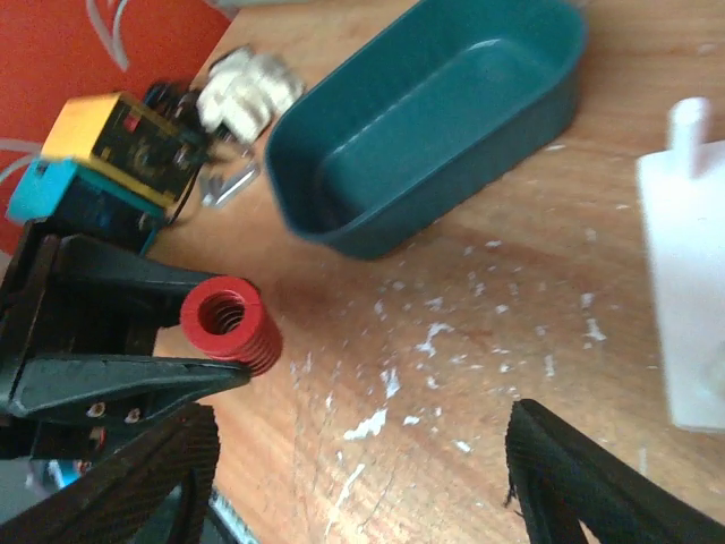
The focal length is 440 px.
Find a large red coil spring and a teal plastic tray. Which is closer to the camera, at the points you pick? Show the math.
Large red coil spring: pixel (245, 322), depth: about 15.8 cm
Teal plastic tray: pixel (465, 85), depth: about 38.3 cm
Compare the depths: 15.8 < 38.3
Closer: large red coil spring
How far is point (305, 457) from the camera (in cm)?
32.2
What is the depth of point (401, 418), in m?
0.297
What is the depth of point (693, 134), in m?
0.213
